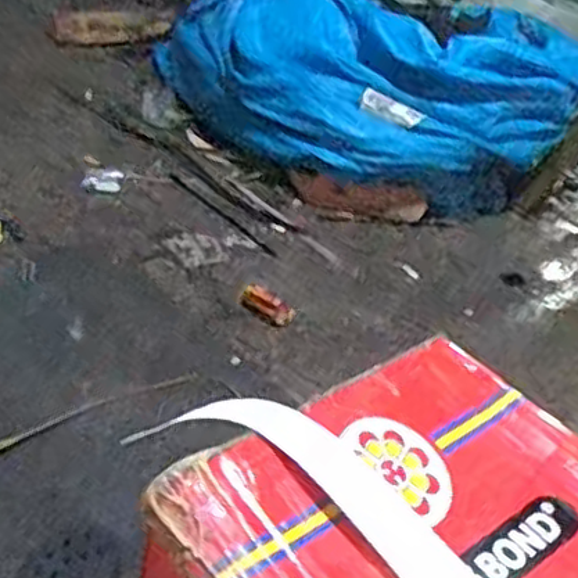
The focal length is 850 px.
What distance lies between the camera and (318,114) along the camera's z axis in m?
1.38

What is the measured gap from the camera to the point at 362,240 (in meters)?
1.40

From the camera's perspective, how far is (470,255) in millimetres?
1395

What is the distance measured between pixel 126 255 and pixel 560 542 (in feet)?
2.90

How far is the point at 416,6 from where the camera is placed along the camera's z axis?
1.65m

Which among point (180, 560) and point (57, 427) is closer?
point (180, 560)

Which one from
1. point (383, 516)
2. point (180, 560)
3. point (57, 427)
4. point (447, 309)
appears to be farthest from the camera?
point (447, 309)

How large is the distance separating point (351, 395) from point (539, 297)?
0.97 m

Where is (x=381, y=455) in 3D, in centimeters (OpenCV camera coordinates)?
(4.9, 9.0, 46.4)

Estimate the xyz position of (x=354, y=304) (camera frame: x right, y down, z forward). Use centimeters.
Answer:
(9.2, 2.5, 127.2)

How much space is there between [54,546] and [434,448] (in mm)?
506

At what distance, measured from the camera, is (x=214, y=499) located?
1.335 ft

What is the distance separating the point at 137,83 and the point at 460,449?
4.288 feet

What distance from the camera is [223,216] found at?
137.3cm

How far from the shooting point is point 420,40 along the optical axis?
4.195 ft

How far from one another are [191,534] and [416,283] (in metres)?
0.97

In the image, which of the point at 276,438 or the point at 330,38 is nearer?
the point at 276,438

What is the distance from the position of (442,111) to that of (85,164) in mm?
553

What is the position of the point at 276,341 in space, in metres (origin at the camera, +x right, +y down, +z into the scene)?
(-0.019, 0.072, 1.153)

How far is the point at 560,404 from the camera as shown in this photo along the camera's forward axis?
121.1 centimetres

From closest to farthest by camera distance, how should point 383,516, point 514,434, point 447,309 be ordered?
1. point 383,516
2. point 514,434
3. point 447,309

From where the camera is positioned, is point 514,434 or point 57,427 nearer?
point 514,434

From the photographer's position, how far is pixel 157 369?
1.07 m
